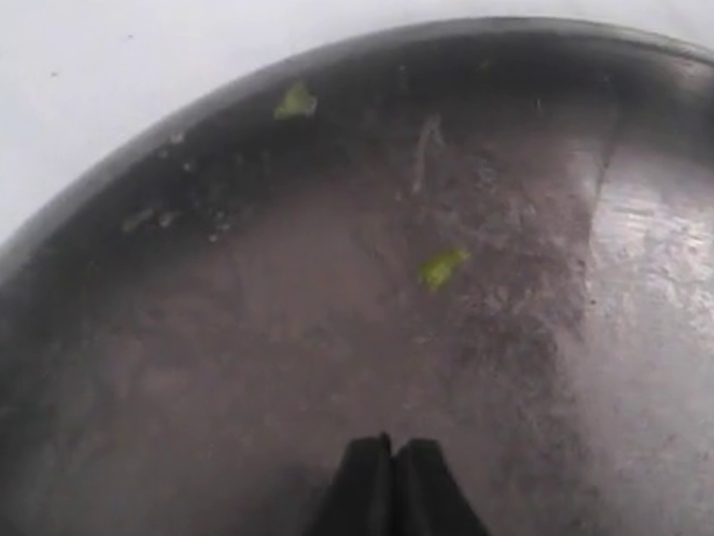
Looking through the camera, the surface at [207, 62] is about 15.9cm away.
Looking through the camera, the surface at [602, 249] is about 16.3cm away.
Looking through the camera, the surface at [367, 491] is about 10.0cm away.
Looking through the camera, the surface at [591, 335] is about 15.7cm away.
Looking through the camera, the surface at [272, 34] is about 16.5cm away.
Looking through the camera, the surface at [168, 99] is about 15.5cm away.
